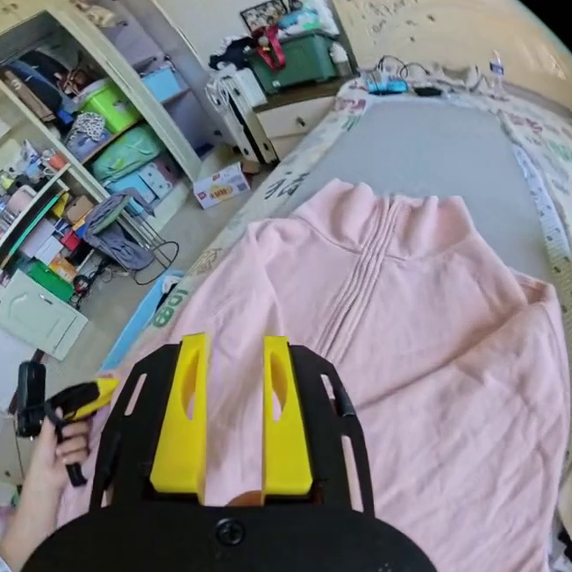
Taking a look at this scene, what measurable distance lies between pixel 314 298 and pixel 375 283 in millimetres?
77

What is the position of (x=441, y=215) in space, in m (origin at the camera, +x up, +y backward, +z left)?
(0.108, -0.322, -0.221)

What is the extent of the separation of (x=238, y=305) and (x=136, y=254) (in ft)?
5.444

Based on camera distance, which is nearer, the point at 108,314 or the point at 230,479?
the point at 230,479

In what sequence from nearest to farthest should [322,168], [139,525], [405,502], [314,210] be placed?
[139,525] → [405,502] → [314,210] → [322,168]

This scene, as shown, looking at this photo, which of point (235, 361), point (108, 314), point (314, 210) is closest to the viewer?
point (235, 361)

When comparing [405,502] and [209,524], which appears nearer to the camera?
[209,524]

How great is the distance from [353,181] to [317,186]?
0.252ft

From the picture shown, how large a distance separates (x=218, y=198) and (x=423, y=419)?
193.5cm

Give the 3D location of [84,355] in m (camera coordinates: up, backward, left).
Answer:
(-0.439, -1.357, 1.449)

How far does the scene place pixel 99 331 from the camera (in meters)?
1.459

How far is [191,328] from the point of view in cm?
34.7

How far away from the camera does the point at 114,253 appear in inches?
58.87

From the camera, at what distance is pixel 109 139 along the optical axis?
59.93 inches

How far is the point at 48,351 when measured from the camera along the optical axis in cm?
130.7

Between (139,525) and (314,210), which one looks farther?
(314,210)

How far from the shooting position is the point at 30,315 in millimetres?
1181

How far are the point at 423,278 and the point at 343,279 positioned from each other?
0.325 ft

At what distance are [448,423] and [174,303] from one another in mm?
479

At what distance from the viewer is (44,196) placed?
1.268 m

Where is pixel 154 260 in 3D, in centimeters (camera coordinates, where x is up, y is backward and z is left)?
(23.2, -172.0, 97.1)

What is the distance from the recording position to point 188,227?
6.011 ft

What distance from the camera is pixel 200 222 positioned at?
1.805 meters
